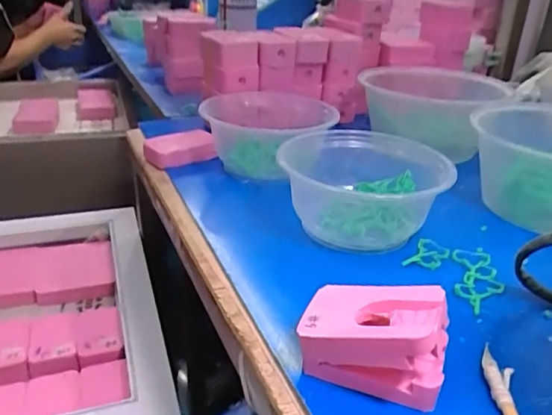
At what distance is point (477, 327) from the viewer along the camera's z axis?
1.037 feet

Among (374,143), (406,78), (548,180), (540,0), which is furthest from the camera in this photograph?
(540,0)

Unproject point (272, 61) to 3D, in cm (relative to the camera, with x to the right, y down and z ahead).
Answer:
(-0.4, -16.6, 57.6)

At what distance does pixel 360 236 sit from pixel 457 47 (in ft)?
1.39

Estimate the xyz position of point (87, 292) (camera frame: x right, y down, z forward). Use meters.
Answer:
(-0.231, 0.104, 0.622)

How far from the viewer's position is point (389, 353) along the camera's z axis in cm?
24.1

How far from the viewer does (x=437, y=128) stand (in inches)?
21.75

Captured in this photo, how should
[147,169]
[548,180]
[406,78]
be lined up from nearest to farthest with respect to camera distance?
[548,180] → [147,169] → [406,78]

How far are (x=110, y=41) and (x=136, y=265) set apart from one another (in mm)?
682

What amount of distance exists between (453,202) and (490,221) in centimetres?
3.8

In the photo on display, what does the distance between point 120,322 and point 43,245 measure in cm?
22.1

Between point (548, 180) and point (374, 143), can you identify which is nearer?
point (548, 180)

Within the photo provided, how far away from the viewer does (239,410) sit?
321 millimetres

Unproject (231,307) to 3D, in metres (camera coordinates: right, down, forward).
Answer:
(-0.028, 0.064, 0.325)

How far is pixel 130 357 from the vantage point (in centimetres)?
49.3

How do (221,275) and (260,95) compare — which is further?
(260,95)

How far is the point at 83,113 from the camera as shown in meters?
1.05

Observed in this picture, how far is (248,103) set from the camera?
54.2 cm

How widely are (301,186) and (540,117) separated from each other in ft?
0.96

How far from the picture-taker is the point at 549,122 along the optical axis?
51.7 cm

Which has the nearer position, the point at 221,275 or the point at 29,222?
the point at 221,275

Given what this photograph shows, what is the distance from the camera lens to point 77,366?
51.1cm

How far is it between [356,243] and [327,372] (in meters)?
0.14
